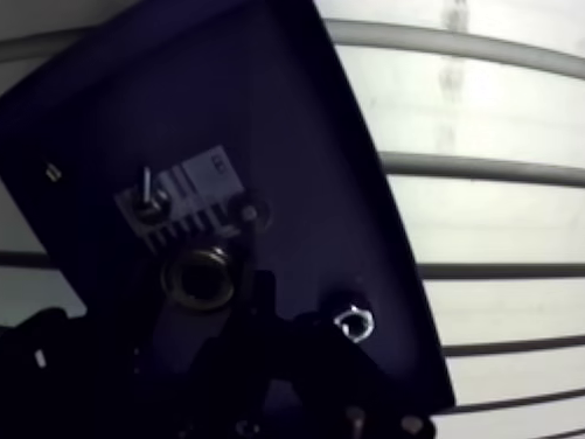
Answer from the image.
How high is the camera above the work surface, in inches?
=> about 6 inches
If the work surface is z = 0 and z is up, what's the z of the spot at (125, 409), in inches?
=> about 4 inches
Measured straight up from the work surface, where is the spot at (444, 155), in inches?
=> about 0 inches
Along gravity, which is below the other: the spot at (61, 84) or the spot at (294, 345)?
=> the spot at (61, 84)
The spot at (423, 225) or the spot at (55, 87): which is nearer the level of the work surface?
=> the spot at (423, 225)
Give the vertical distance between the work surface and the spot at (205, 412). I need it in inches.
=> about 4 inches
